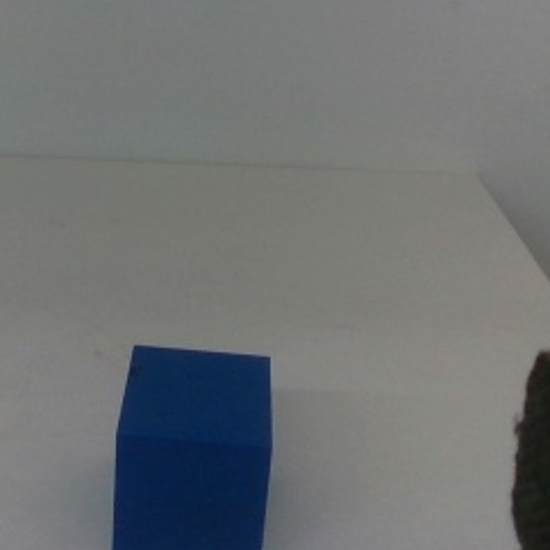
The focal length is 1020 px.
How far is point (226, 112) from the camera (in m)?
0.653
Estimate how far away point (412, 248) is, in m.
0.572
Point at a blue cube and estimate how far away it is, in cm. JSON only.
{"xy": [196, 439], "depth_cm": 32.3}
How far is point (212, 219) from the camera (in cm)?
59.6
